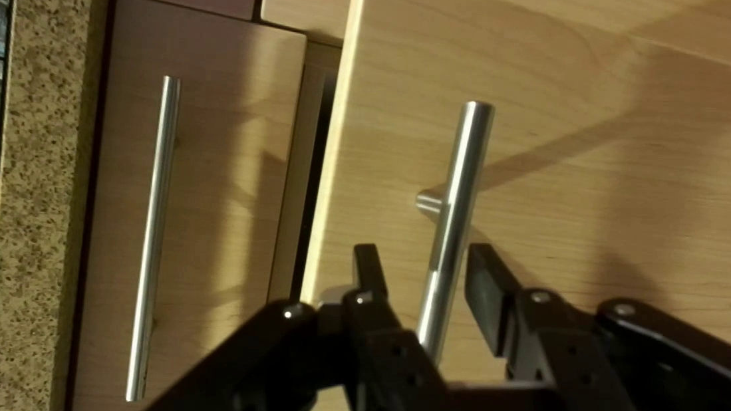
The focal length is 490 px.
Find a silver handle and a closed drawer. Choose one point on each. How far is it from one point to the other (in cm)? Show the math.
Silver handle: pixel (454, 211), depth ≈ 18.4 cm
Closed drawer: pixel (227, 183), depth ≈ 33.6 cm
Offset across the image ≈ 12.2 cm
Depth offset = 33.6 − 18.4 = 15.2 cm
Straight-line distance = √(offset across the image² + depth offset²) = √(12.2² + 15.2²) = 19.5 cm
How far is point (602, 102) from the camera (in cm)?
20.8
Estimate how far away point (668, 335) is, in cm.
10.9
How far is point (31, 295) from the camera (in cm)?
29.2
